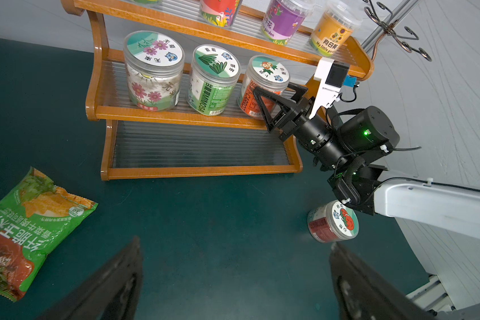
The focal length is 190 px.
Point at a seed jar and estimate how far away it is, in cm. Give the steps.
Pixel: (154, 57)
Edge pixels: (126, 71), (182, 71)
Span in the image = 182 - 126 = 56 px
Actual span ≈ 7.8 cm
Distance = focal length × actual span / span in the image = 190 × 7.8 / 56 = 26.5 cm
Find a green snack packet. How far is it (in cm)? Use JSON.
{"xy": [13, 238], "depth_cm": 27.2}
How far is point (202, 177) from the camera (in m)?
0.47
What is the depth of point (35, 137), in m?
0.38
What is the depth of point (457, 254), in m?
0.54
